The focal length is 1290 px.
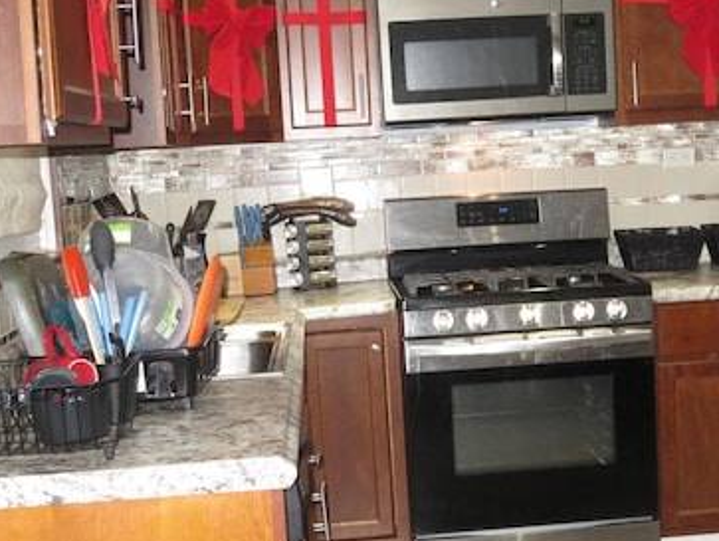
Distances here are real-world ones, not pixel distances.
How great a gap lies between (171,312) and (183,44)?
1.43 meters

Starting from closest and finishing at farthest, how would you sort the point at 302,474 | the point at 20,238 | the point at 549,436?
1. the point at 302,474
2. the point at 20,238
3. the point at 549,436

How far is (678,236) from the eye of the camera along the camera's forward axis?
4.13 meters

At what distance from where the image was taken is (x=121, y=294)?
91.1 inches

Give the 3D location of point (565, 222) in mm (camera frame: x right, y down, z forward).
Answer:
(678, -157, 4205)

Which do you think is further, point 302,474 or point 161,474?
point 302,474

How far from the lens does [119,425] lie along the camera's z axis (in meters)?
1.92

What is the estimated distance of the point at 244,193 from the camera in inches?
169

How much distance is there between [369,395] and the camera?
3.74 m

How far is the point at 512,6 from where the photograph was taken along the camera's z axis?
3870 millimetres

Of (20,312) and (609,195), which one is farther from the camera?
(609,195)

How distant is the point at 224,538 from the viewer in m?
1.81

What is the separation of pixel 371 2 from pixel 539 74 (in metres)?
0.55

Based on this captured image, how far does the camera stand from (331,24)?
3.93 meters

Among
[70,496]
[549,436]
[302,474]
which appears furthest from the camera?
[549,436]

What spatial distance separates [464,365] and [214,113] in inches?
39.8

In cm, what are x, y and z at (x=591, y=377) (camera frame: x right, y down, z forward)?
(67, 31, 365)

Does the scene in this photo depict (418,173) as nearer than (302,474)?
No

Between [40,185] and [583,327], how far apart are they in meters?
1.53

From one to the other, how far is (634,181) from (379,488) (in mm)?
1380

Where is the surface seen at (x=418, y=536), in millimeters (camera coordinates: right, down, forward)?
(171, 766, 3694)

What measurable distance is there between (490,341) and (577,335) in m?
0.25

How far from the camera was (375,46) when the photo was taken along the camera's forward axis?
3.94 meters
